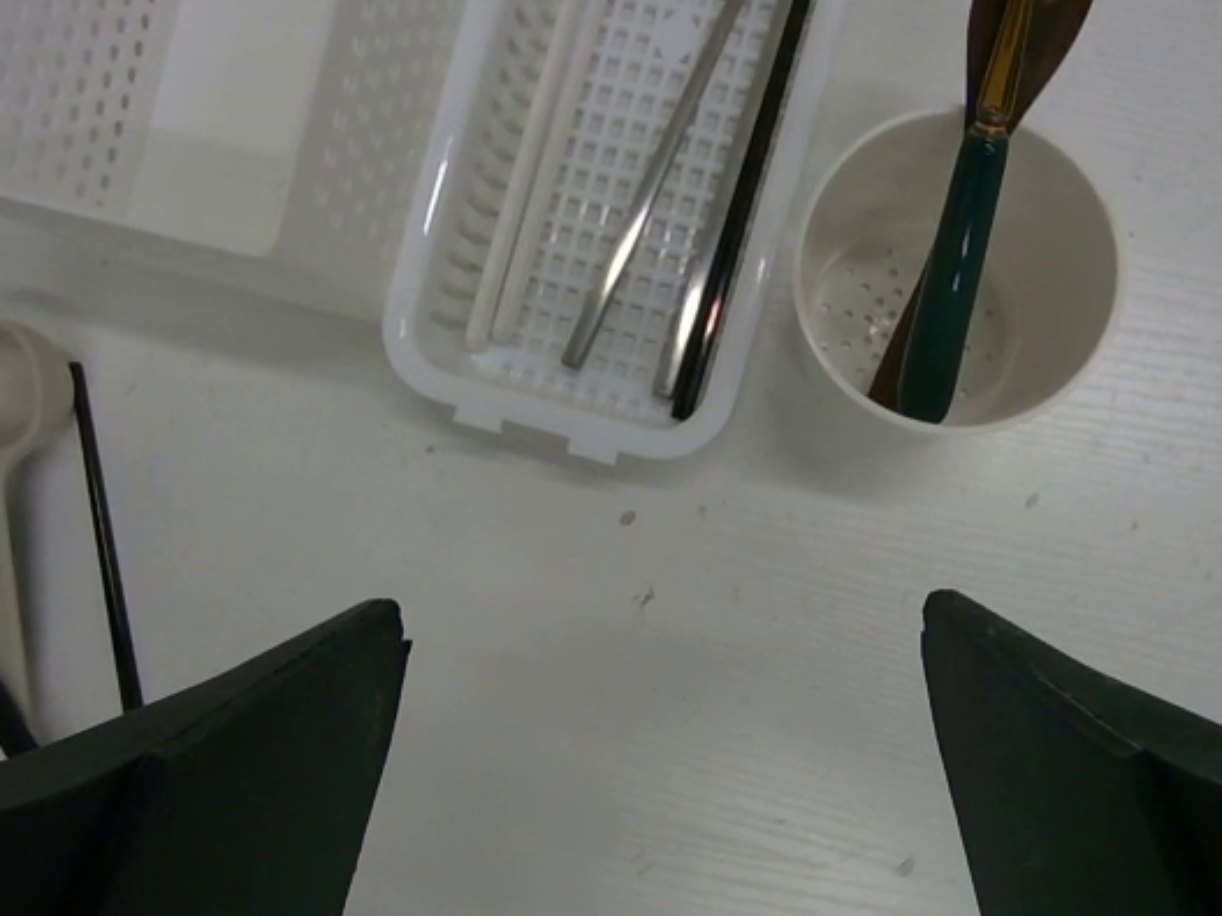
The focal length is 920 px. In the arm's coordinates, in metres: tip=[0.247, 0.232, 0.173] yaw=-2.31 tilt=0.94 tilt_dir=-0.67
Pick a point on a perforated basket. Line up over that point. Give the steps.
Perforated basket: at (207, 107)
Going straight down, the gripper lands at: (723, 586)
Gap right in the picture ≈ -0.172 m
Gap up in the picture ≈ 0.164 m
Picture right, in the arm's axes = (cos(yaw), sin(yaw)) = (cos(-2.31), sin(-2.31)) = (-0.674, -0.739)
Picture up, in the arm's axes = (-sin(yaw), cos(yaw)) = (0.739, -0.674)
Move = gap right × picture right + gap up × picture up = -0.172 × (-0.674, -0.739) + 0.164 × (0.739, -0.674) = (0.237, 0.017) m
Goal = tip + move = (0.247, 0.232) + (0.237, 0.017) = (0.484, 0.249) m
Distance to move = √(0.237² + 0.017²) = 0.238 m
Lined up before the move (within 0.02 m)? 0.238 ≥ 0.02, so no
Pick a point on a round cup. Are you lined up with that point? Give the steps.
Round cup: at (1051, 277)
Going straight down, the gripper lands at: (723, 586)
Gap right in the picture ≈ 0.092 m
Gap up in the picture ≈ 0.082 m
Picture right, in the arm's axes = (cos(yaw), sin(yaw)) = (cos(-2.31), sin(-2.31)) = (-0.674, -0.739)
Picture up, in the arm's axes = (-sin(yaw), cos(yaw)) = (0.739, -0.674)
Move = gap right × picture right + gap up × picture up = 0.092 × (-0.674, -0.739) + 0.082 × (0.739, -0.674) = (-0.001, -0.123) m
Goal = tip + move = (0.247, 0.232) + (-0.001, -0.123) = (0.246, 0.109) m
Distance to move = √((-0.001)² + (-0.123)²) = 0.123 m
Lined up (within 0.02 m)? 0.123 ≥ 0.02, so no
